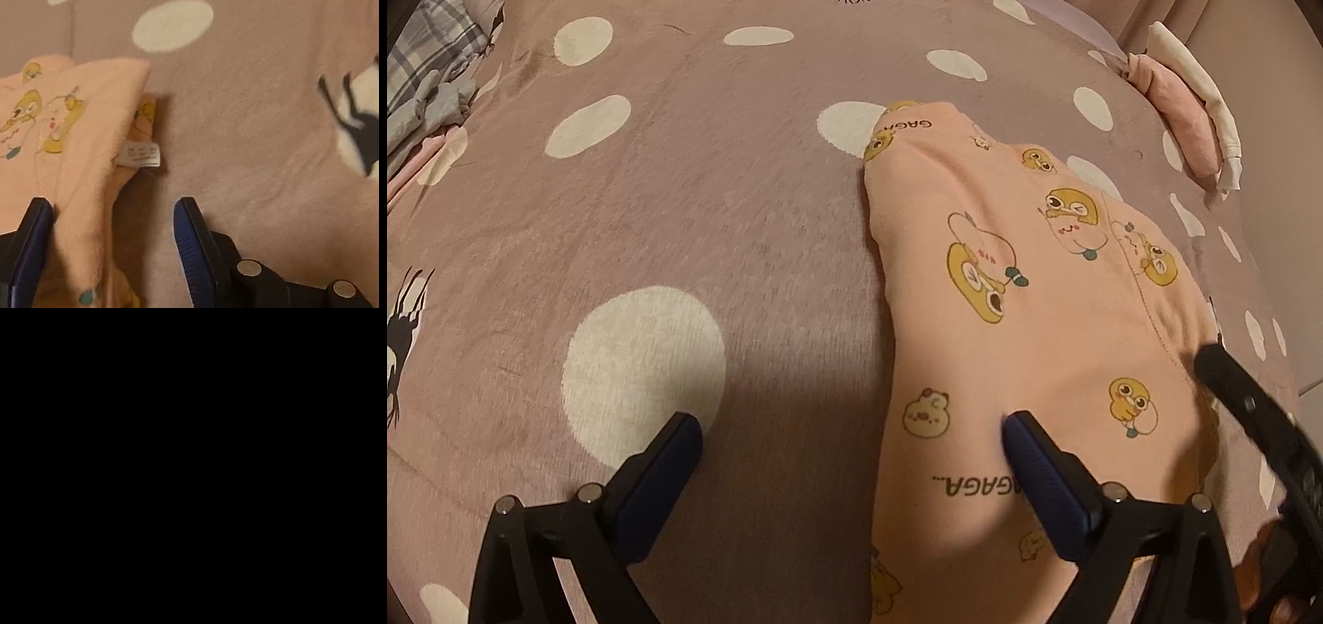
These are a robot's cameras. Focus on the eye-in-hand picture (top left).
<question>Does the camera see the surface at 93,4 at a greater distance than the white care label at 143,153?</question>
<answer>yes</answer>
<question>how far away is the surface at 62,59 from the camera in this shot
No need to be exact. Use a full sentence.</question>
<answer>Seen from the camera, the surface at 62,59 lies at a depth of 22 centimetres.</answer>
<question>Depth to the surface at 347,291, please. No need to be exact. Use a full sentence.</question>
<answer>In camera coordinates, the surface at 347,291 has a depth of 8 centimetres.</answer>
